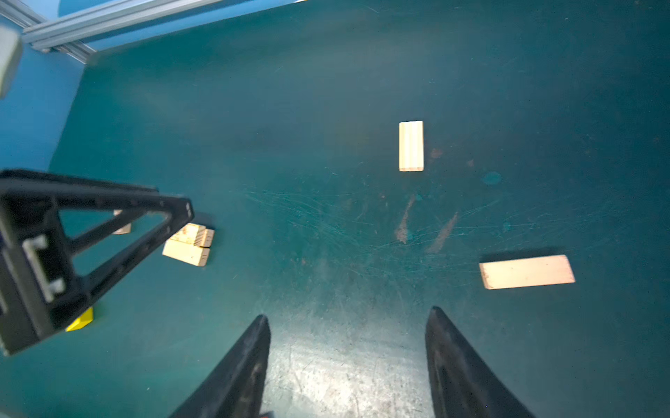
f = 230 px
Is the pale tan rectangular wooden plank at (541, 270) at a distance of less than 10cm from the tips of the gripper fingers? Answer in JSON. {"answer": false}
